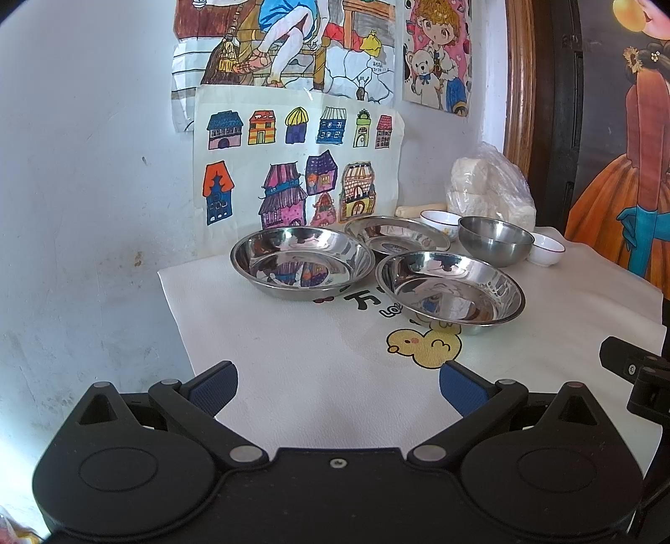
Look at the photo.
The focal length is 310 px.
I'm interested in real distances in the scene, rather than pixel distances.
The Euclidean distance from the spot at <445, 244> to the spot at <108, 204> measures 18.2 inches.
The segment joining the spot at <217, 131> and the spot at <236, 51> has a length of 4.4 inches.
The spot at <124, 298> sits 13.2 inches from the camera.
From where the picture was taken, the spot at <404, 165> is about 22.0 inches away.
